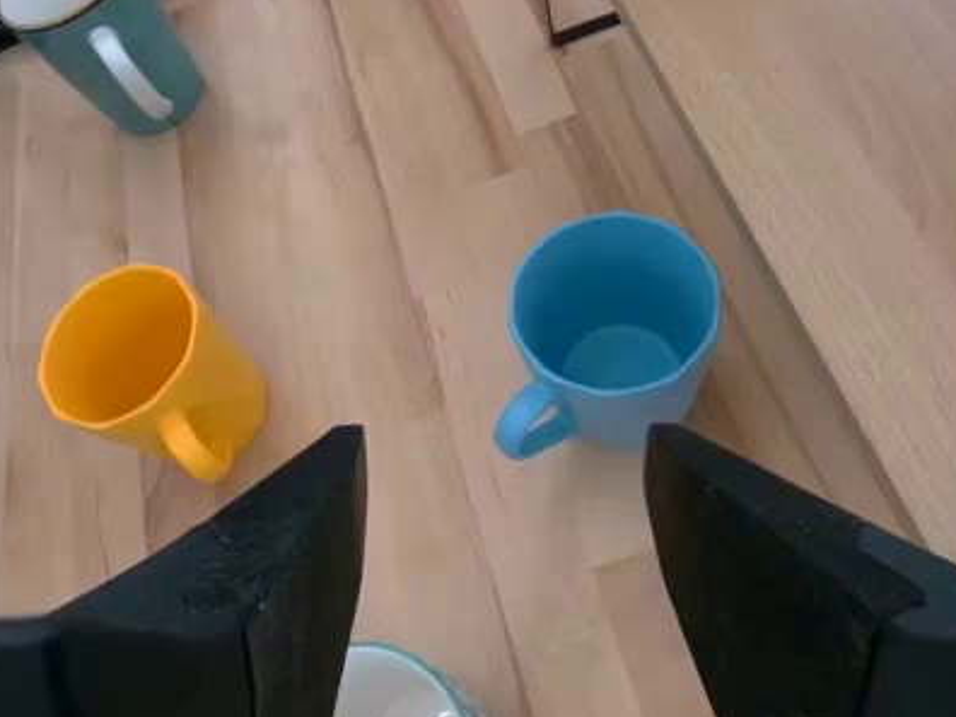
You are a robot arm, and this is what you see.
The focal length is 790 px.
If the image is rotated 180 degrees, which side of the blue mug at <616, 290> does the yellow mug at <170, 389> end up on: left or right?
right
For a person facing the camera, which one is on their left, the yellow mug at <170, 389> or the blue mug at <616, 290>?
the blue mug
